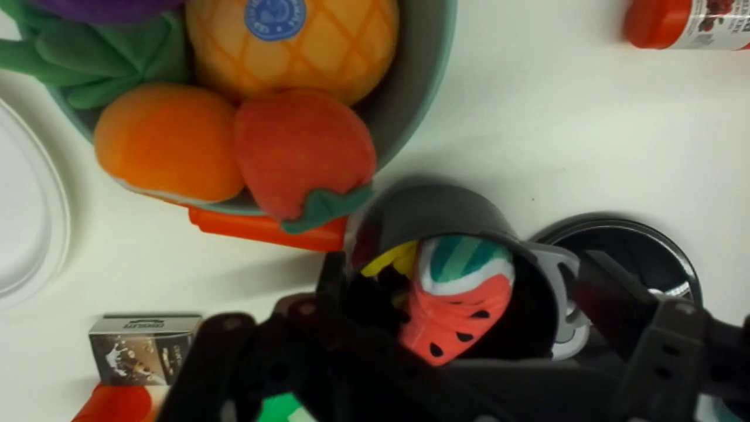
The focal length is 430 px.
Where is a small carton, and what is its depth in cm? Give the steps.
Location: (143, 354)
Opposite edges: (145, 313), (145, 385)
Span in pixels = 385 - 313 = 72 px
Real span ≈ 5.3 cm
Distance = focal length · real span / span in pixels = 430 · 5.3 / 72 = 31.7 cm
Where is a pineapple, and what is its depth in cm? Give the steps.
Location: (299, 58)
Opposite edges: (194, 52), (395, 52)
Span in pixels = 395 - 194 = 201 px
Real span ≈ 8.5 cm
Distance = focal length · real span / span in pixels = 430 · 8.5 / 201 = 18.2 cm
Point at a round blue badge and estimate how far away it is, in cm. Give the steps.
Location: (275, 17)
Opposite edges: (244, 20), (304, 20)
Span in pixels = 304 - 244 = 60 px
Real span ≈ 2.3 cm
Distance = focal length · real span / span in pixels = 430 · 2.3 / 60 = 16.5 cm
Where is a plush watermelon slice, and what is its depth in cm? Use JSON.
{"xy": [463, 298], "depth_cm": 20.7}
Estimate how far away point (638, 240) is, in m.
0.28
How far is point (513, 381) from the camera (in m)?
0.09
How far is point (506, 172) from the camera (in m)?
0.28
